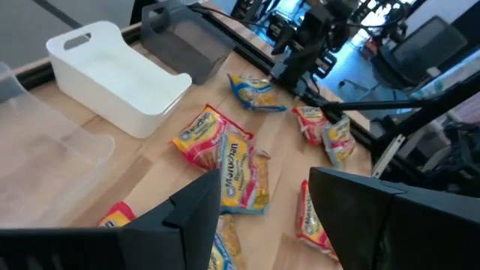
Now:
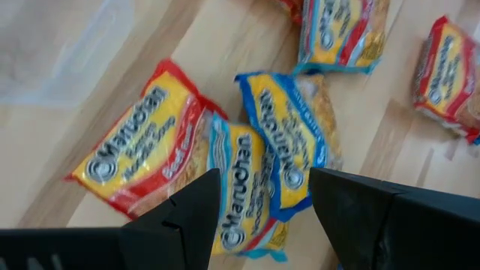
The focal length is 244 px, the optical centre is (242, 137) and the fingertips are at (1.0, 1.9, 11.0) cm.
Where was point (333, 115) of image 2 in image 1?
[238, 242]
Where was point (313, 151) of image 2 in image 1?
[221, 267]
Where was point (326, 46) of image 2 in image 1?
[231, 195]
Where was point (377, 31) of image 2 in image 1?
[263, 187]
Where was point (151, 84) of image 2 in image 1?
[106, 218]
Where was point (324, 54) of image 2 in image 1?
[230, 200]
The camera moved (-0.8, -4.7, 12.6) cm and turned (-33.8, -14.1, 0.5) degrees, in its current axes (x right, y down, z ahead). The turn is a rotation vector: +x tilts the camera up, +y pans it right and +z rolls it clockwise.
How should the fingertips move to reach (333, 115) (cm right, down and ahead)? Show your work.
Same point in image 1: (238, 242)
Lens distortion: small
Without the rotation = (238, 242) rotated by (33.8, 14.1, -0.5) degrees = (299, 91)
Disparity in x = 299 - 333 = -34 px
Pixels from centre = 299 - 242 = 57 px
Depth = (focal length * move right - pixels from centre * move ahead) / disparity = (244 * (-0.8) - 57 * 12.6) / (-34) = (-195.2 - 718.2) / (-34) = -913.4 / (-34) = 26.9 cm
Right of the camera = (x - centre x) * depth / focal length = (333 - 242) * 26.9 / 244 = 10.0 cm
Down from the camera = (y - centre y) * depth / focal length = (115 - 137) * 26.9 / 244 = -2.4 cm
Offset = (right, down, depth) - fingertips = (10.0, -2.4, 26.9) - (1.0, 1.9, 11.0) = (9.0, -4.3, 15.9) cm
Would closing now pinch that exact spot? no
